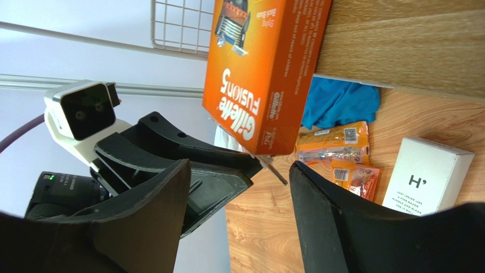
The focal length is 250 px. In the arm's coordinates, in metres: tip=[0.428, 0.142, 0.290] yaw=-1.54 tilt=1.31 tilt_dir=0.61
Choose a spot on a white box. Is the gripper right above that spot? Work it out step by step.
White box: at (432, 165)
Where the gripper would land: (445, 156)
Gap right in the image ≈ -0.013 m
Gap up in the image ≈ -0.010 m
Image right, in the arm's axes = (cos(yaw), sin(yaw)) = (cos(-1.54), sin(-1.54)) = (0.031, -1.000)
Image up, in the arm's axes = (-sin(yaw), cos(yaw)) = (1.000, 0.031)
Move = gap right · image right + gap up · image up = -0.013 · (0.031, -1.000) + (-0.010) · (1.000, 0.031) = (-0.010, 0.013) m
Goal = tip + move = (0.428, 0.142) + (-0.010, 0.013) = (0.418, 0.155) m
Length of the move = √((-0.010)² + 0.013²) = 0.016 m
Lined up (within 0.02 m)? 0.016 < 0.02, so yes
